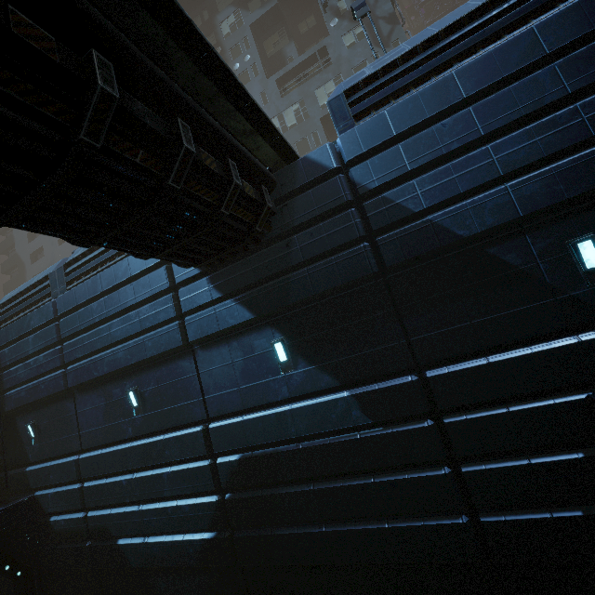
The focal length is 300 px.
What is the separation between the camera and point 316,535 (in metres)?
7.00

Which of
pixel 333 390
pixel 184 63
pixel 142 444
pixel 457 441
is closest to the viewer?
pixel 184 63

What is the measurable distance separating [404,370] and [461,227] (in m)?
3.34

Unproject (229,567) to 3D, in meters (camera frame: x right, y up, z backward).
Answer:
(-1.86, -7.37, -8.12)

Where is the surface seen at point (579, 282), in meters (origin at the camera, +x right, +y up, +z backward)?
(5.26, 0.29, -5.54)

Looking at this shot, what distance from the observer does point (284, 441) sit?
7527 mm

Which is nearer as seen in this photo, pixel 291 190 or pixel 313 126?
pixel 291 190

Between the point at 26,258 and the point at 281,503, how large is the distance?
47657mm

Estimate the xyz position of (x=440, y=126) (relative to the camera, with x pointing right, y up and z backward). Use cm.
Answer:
(310, 371, -646)

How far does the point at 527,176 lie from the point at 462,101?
6.98 feet

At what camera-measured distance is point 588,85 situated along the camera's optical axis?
5.52 metres

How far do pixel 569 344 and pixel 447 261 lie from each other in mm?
2559

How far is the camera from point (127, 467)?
9.55 meters

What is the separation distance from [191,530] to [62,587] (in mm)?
7091

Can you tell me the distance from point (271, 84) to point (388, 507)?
29.7 metres

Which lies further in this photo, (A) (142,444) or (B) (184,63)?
(A) (142,444)

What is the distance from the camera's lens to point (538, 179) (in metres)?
5.71

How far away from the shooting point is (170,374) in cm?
936

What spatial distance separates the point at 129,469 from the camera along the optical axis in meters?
9.55

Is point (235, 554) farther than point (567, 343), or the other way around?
point (235, 554)

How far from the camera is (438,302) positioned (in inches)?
255

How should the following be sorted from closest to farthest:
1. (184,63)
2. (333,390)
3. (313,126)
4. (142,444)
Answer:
(184,63) < (333,390) < (142,444) < (313,126)

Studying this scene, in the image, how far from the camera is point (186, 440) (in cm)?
869
